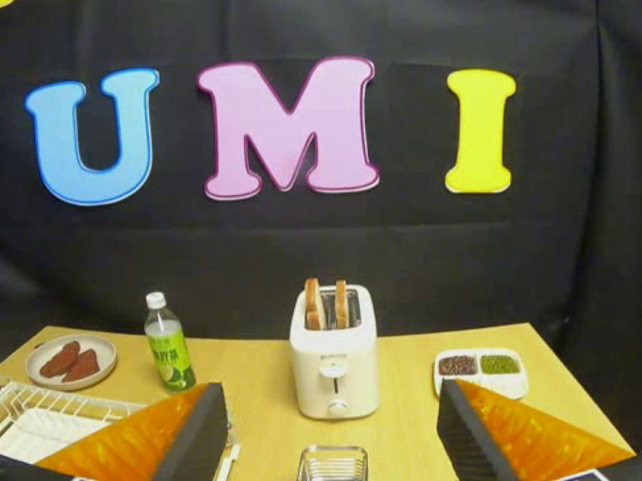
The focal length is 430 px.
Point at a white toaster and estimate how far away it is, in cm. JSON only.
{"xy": [332, 353], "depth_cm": 55.4}
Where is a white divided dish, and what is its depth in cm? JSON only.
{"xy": [509, 384], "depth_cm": 62.9}
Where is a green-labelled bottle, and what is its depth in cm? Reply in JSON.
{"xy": [162, 331], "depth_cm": 61.9}
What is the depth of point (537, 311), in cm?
100.1
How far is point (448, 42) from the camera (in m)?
0.820
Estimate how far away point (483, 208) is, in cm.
91.5
